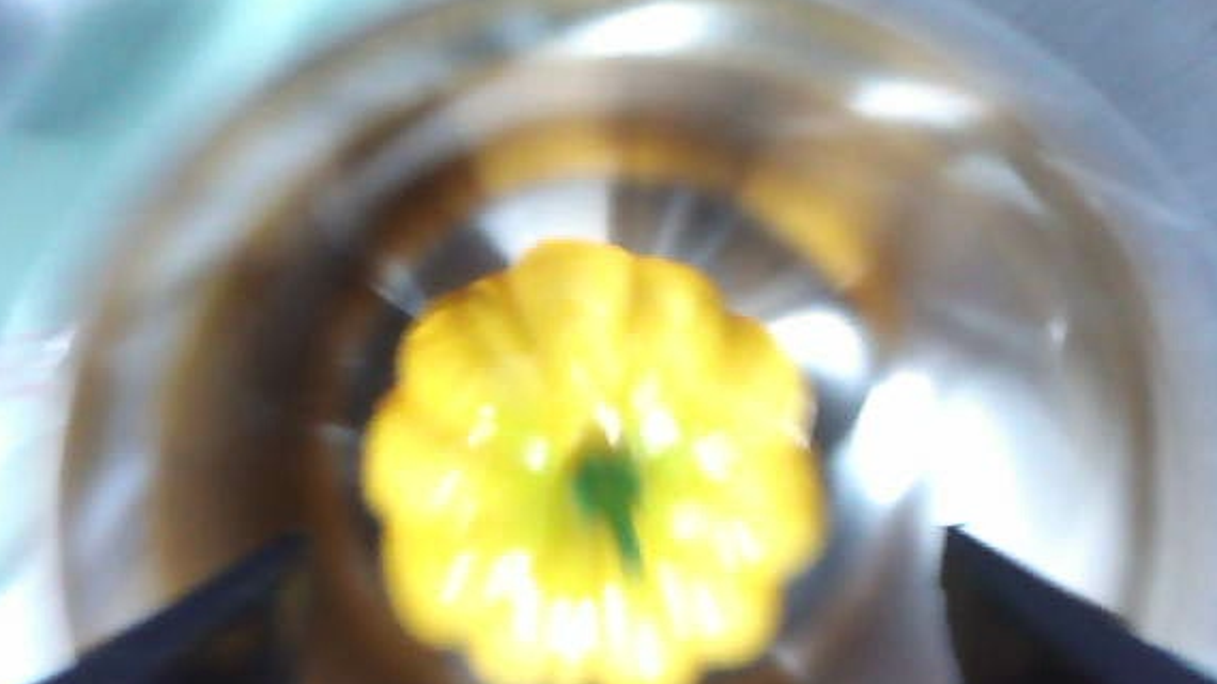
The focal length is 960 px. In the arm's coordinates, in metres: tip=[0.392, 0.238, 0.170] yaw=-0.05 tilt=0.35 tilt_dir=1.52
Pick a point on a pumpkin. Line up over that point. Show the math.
Pumpkin: at (595, 501)
Going straight down, the gripper lands at: (626, 510)
Error right in the picture ≈ -0.005 m
Error up in the picture ≈ 0.001 m
Picture right, in the arm's axes = (cos(yaw), sin(yaw)) = (cos(-0.05), sin(-0.05)) = (0.999, -0.050)
Picture up, in the arm's axes = (-sin(yaw), cos(yaw)) = (0.050, 0.999)
Move = error right * picture right + error up * picture up = -0.005 * (0.999, -0.050) + 0.001 * (0.050, 0.999) = (-0.005, 0.001) m
New position = tip + move = (0.392, 0.238) + (-0.005, 0.001) = (0.387, 0.239) m
Distance to move = sqrt((-0.005)^2 + 0.001^2) = 0.005 m
Already lined up (within 0.02 m)? 0.005 < 0.02, so yes
